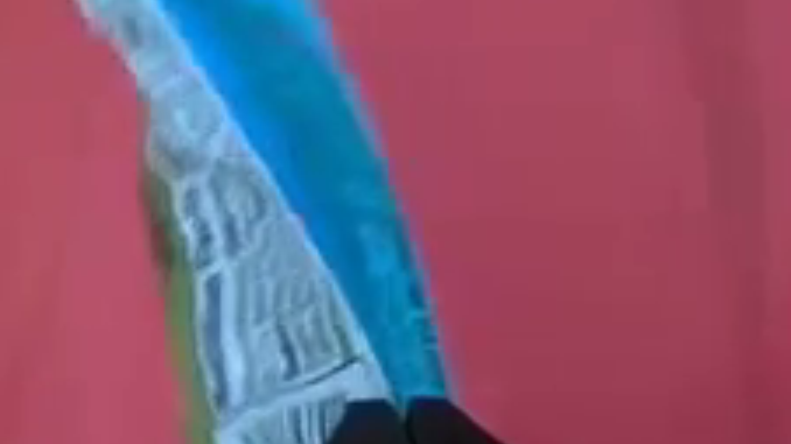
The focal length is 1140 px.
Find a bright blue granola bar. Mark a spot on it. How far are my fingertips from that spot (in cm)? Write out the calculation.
Where the fingertips would meet: at (391, 437), depth ≈ 11.0 cm
Bright blue granola bar: at (260, 197), depth ≈ 13.0 cm
Ahead = object depth − fingertip depth = 13.0 − 11.0 = 2.0 cm
Right of the fingertips ≈ -1.3 cm
Down from the fingertips ≈ -2.4 cm
Total distance = √(ahead² + right² + down²) = √(2.0² + (-1.3)² + (-2.4)²) = 3.4 cm
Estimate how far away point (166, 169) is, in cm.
13.4
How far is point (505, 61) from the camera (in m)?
0.230
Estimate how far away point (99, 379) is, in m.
0.246
